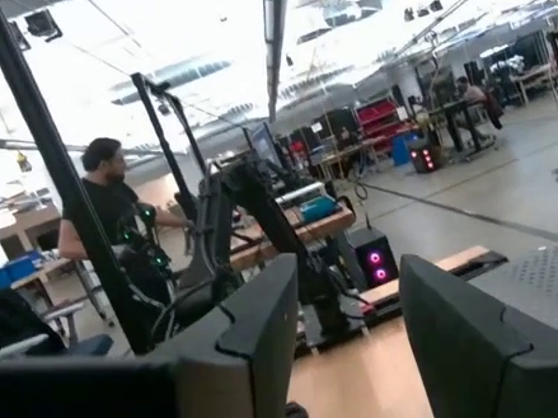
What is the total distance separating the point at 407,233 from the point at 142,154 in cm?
310.4

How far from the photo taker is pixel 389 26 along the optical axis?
520.2 cm

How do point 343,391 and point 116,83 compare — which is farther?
point 116,83

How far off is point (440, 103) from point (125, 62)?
3986mm

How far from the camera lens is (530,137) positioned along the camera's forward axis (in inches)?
206.13

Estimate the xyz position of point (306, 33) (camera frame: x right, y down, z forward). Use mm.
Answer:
(370, -2263, 5255)

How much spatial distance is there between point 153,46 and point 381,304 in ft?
14.112

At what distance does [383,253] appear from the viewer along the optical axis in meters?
2.641

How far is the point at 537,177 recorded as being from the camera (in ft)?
13.001

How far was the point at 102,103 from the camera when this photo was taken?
4.702m

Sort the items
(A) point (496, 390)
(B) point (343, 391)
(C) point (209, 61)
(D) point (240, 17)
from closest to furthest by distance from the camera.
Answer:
1. (A) point (496, 390)
2. (B) point (343, 391)
3. (D) point (240, 17)
4. (C) point (209, 61)

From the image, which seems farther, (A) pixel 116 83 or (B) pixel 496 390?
(A) pixel 116 83

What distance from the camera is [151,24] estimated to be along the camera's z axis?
405.3 cm

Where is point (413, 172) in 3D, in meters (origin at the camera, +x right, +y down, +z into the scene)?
(2.123, -0.580, 6.305)

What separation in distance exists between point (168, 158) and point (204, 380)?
7.463 feet

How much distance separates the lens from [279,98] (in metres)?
5.481

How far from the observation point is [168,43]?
4.439m
